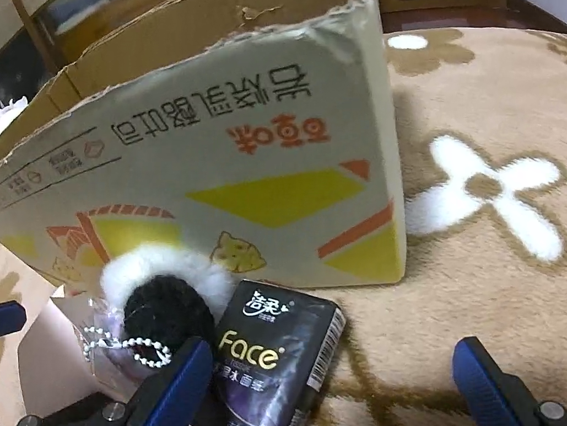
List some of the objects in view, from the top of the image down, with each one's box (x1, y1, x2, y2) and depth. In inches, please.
black and white pompom: [101, 244, 235, 367]; 4.3 in
silver bead chain: [83, 327, 172, 369]; 3.8 in

